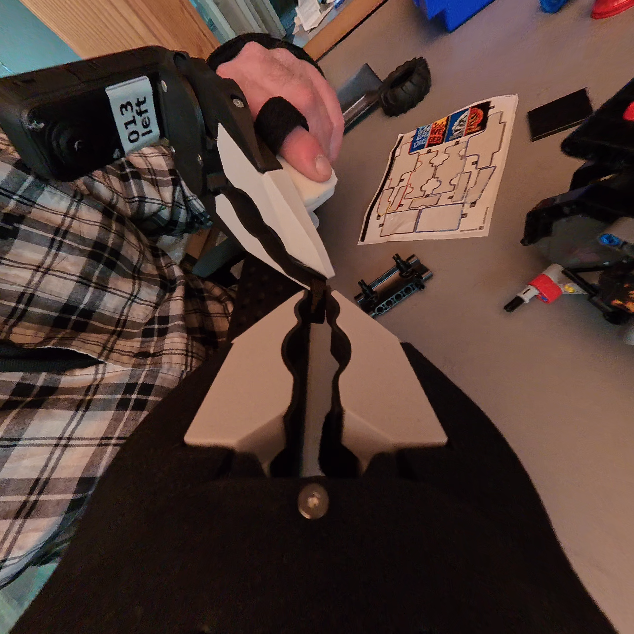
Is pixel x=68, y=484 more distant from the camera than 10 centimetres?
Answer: yes
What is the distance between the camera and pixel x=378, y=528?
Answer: 4.6 centimetres
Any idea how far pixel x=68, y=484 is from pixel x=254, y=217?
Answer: 23.0 centimetres
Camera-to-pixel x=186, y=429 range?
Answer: 6.6 centimetres
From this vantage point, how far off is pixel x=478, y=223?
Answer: 19.1 centimetres
